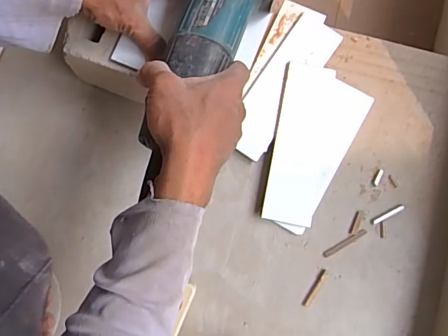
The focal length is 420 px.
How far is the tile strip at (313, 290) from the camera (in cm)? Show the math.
Edge pixels: (326, 269), (304, 306)
Real span ≈ 5.1 cm
Apparent span = √((326 - 304)² + (306 - 269)²) = 43 px
Depth = focal length · real span / apparent span = 420 · 5.1 / 43 = 49.8 cm
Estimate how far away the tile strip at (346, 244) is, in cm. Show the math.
Edge pixels: (323, 256), (367, 230)
Real span ≈ 6.1 cm
Apparent span = √((367 - 323)² + (256 - 230)²) = 51 px
Depth = focal length · real span / apparent span = 420 · 6.1 / 51 = 50.2 cm
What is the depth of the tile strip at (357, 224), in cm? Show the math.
Edge pixels: (361, 210), (353, 233)
Real span ≈ 3.0 cm
Apparent span = √((361 - 353)² + (233 - 210)²) = 24 px
Depth = focal length · real span / apparent span = 420 · 3.0 / 24 = 52.5 cm
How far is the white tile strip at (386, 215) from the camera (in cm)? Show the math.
Edge pixels: (371, 223), (404, 205)
Real span ≈ 4.6 cm
Apparent span = √((404 - 371)² + (223 - 205)²) = 38 px
Depth = focal length · real span / apparent span = 420 · 4.6 / 38 = 50.8 cm
